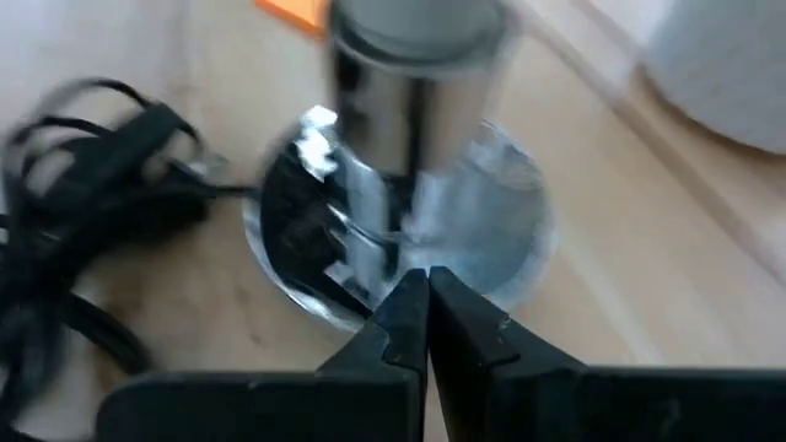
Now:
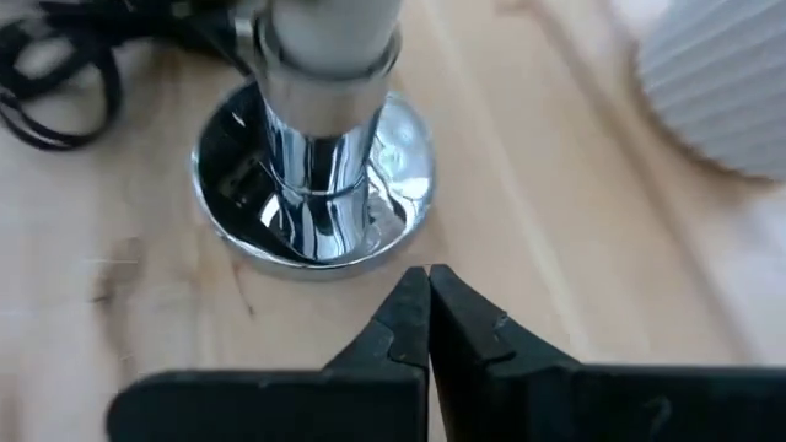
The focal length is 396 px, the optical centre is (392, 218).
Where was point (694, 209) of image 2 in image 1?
[746, 200]
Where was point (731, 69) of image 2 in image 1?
[754, 45]
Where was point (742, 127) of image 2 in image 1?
[782, 104]
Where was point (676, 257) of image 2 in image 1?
[737, 252]
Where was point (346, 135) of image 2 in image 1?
moved
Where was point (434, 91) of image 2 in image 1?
hidden
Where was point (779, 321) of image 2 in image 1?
out of view
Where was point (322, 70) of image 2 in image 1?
moved
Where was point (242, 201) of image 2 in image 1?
moved
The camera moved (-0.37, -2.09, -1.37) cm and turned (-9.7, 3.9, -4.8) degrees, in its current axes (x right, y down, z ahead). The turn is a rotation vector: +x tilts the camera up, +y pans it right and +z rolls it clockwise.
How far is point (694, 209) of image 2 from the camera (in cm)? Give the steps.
Same point in image 1: (746, 200)
Lens distortion: small
Without the rotation = (746, 200) rotated by (9.7, -3.9, 4.8) degrees = (708, 162)
Shift in y = 162 − 209 = -47 px
Pixels from centre = 162 − 218 = -56 px
Depth = (focal length × move down − pixels from centre × move ahead) ÷ shift = (396 × (-2.09) − (-56) × (-1.37)) ÷ (-47) = (-827.64 − 76.72) ÷ (-47) = -904.36 ÷ (-47) = 19.2 cm
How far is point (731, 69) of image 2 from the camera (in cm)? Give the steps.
Same point in image 1: (754, 45)
Lens distortion: small
Without the rotation = (754, 45) rotated by (9.7, -3.9, 4.8) degrees = (751, 4)
Shift in y = 4 − 69 = -65 px
Pixels from centre = 4 − 218 = -214 px
Depth = (focal length × move down − pixels from centre × move ahead) ÷ shift = (396 × (-2.09) − (-214) × (-1.37)) ÷ (-65) = (-827.64 − 293.18) ÷ (-65) = -1120.82 ÷ (-65) = 17.2 cm
